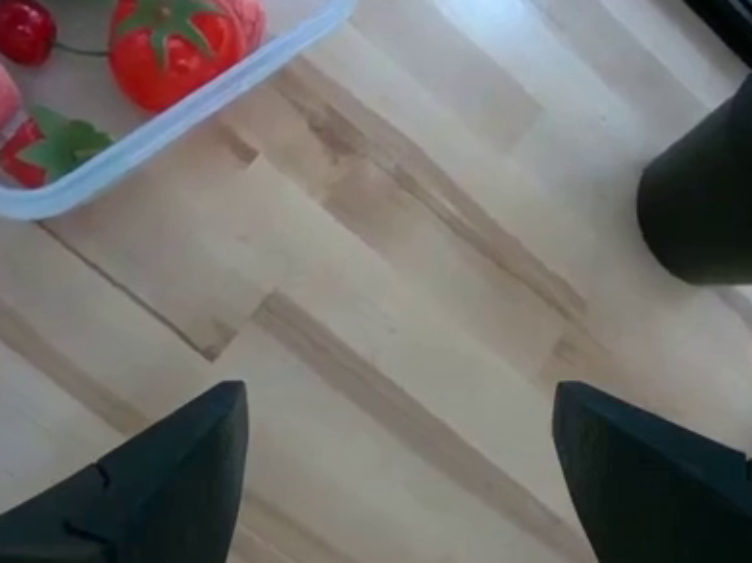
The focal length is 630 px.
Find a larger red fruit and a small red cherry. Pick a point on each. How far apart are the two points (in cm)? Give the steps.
Larger red fruit: pixel (175, 31), depth ~ 23.3 cm
Small red cherry: pixel (22, 27), depth ~ 24.4 cm
Gap across the image ~ 6.5 cm
Depth gap = 24.4 - 23.3 = 1.1 cm
Straight-line distance = sqrt(gap across the image**2 + depth gap**2) = sqrt(6.5**2 + 1.1**2) = 6.6 cm
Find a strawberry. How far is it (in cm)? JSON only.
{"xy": [56, 141], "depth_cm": 22.7}
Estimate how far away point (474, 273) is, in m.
0.311
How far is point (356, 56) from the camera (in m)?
0.312
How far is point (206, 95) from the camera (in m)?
0.213
